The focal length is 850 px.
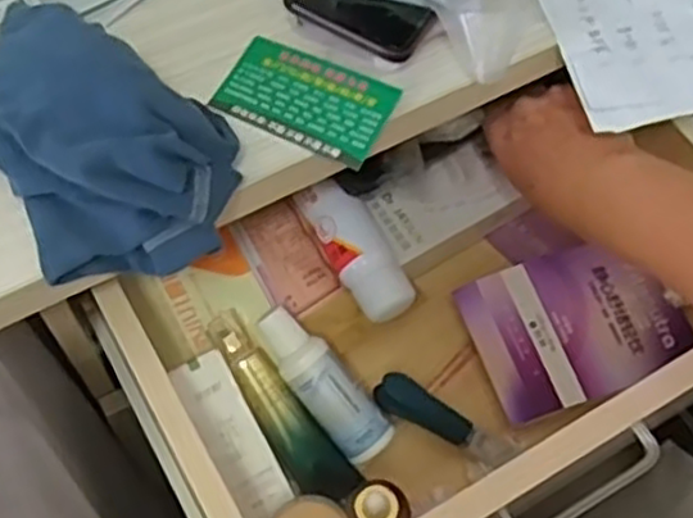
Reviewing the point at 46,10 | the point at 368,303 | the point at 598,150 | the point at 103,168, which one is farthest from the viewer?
the point at 368,303

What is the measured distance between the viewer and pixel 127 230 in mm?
390

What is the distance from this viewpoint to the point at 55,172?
37.9 cm

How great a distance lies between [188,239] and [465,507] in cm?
18.4

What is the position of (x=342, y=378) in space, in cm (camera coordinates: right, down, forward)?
(-0.3, 7.1, 50.2)

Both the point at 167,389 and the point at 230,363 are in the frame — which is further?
the point at 230,363

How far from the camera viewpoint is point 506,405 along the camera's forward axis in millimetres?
535

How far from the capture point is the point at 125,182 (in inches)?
14.80

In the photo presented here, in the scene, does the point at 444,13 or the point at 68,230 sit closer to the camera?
the point at 68,230

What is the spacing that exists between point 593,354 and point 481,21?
232 mm

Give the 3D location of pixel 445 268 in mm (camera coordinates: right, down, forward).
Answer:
(70, 7, 595)

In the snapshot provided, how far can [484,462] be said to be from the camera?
52.1 centimetres

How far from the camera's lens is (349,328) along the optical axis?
55.2cm

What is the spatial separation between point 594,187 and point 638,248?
44mm

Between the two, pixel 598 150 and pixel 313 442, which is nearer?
pixel 598 150

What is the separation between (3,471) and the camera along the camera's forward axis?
0.374 m

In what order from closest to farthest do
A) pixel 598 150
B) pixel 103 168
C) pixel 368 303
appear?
pixel 103 168
pixel 598 150
pixel 368 303

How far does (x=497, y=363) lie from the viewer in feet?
1.794

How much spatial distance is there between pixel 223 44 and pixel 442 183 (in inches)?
7.52

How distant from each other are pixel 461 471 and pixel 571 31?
10.54 inches

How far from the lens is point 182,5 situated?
473 millimetres

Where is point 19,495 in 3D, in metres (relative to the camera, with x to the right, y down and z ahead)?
(-0.145, 0.105, 0.372)

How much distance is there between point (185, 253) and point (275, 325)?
0.391ft
